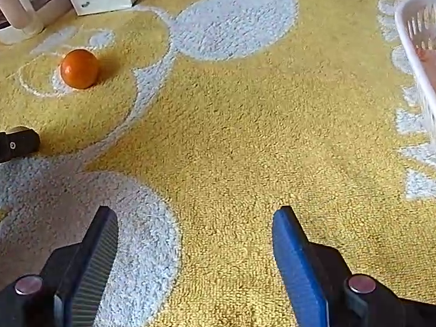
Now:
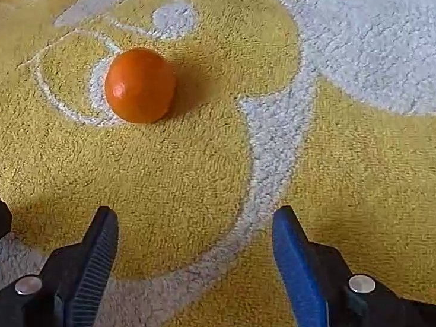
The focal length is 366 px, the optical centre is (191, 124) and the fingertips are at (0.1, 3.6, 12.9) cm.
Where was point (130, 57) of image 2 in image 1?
[74, 53]
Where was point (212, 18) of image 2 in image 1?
[122, 35]
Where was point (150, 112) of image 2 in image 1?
[85, 80]
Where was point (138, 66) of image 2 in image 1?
[78, 57]
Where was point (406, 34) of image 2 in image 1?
[234, 23]
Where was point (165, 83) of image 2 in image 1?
[93, 66]
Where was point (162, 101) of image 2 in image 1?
[91, 74]
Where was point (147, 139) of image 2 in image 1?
[83, 95]
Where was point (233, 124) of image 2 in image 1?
[129, 80]
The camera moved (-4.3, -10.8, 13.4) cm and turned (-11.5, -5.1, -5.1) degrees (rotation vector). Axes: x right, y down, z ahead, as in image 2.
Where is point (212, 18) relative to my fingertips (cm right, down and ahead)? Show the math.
Match in image 1: (122, 35)
Lens distortion: small
Corrected for the turn = (122, 35) rotated by (11.5, 5.1, 5.1) degrees = (164, -51)
Parallax in y = -51 - 18 = -69 px
Pixels from centre = -51 - 124 = -175 px
Depth = (focal length * move down - pixels from centre * move ahead) / parallax = (366 * (-10.8) - (-175) * 13.4) / (-69) = (-3952.8 - (-2345)) / (-69) = -1607.8 / (-69) = 23.3 cm
Right of the camera ~ 1.3 cm
Down from the camera ~ -7.0 cm
From the fingertips = (right, down, depth) - fingertips = (1.3, -7.0, 23.3) - (0.1, 3.6, 12.9) = (1.2, -10.6, 10.4) cm
Would closing now pinch that exact spot? no
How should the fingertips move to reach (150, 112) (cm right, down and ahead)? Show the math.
Match in image 1: (85, 80)
Lens distortion: small
Corrected for the turn = (85, 80) rotated by (11.5, 5.1, 5.1) degrees = (123, -4)
Parallax in y = -4 - 112 = -116 px
Pixels from centre = -4 - 124 = -128 px
Depth = (focal length * move down - pixels from centre * move ahead) / parallax = (366 * (-10.8) - (-128) * 13.4) / (-116) = (-3952.8 - (-1715.2)) / (-116) = -2237.6 / (-116) = 19.3 cm
Right of the camera = (x - centre x) * depth / focal length = (150 - 191) * 19.3 / 366 = -2.2 cm
Down from the camera = (y - centre y) * depth / focal length = (112 - 124) * 19.3 / 366 = -0.6 cm
From the fingertips = (right, down, depth) - fingertips = (-2.2, -0.6, 19.3) - (0.1, 3.6, 12.9) = (-2.3, -4.2, 6.4) cm
Would closing now pinch that exact spot? no
